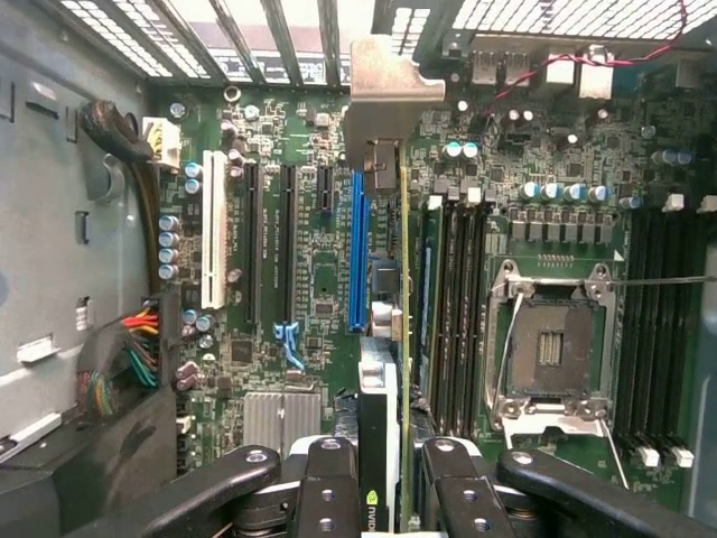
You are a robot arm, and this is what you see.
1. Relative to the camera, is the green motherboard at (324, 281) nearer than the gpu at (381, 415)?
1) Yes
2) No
2) No
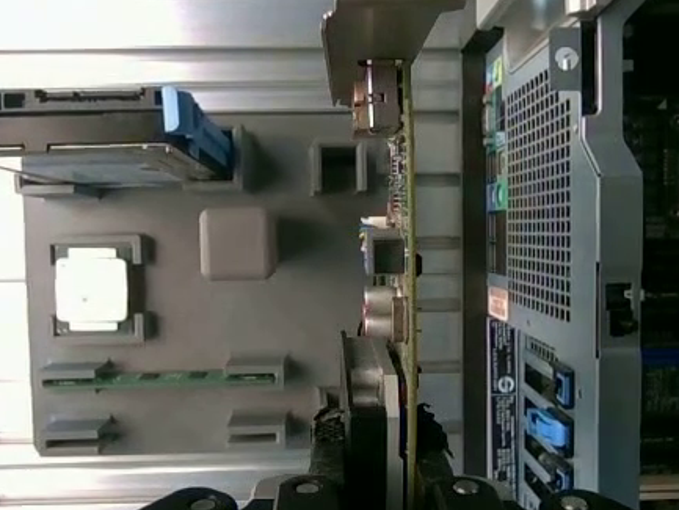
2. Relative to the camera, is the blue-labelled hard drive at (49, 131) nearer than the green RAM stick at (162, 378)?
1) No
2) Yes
2) Yes
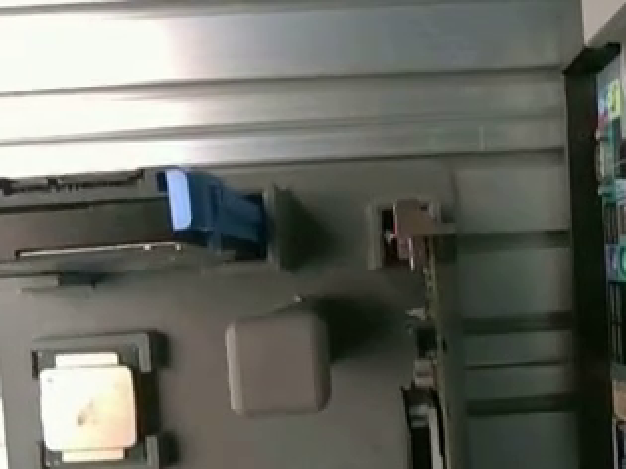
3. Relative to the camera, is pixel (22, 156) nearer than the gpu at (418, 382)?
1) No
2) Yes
1) No
